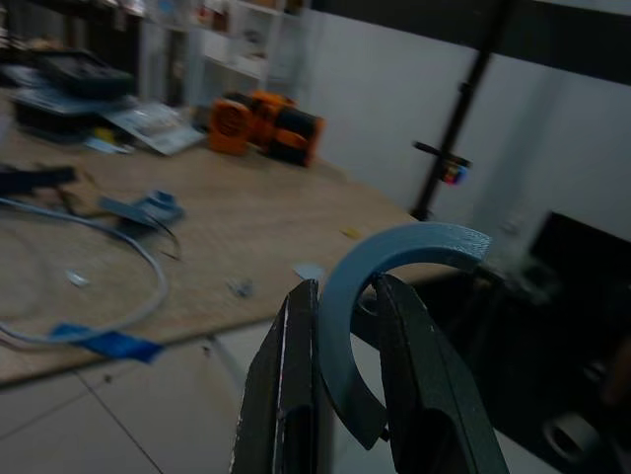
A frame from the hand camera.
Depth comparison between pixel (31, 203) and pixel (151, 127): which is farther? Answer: pixel (151, 127)
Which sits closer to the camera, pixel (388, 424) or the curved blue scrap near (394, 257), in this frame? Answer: pixel (388, 424)
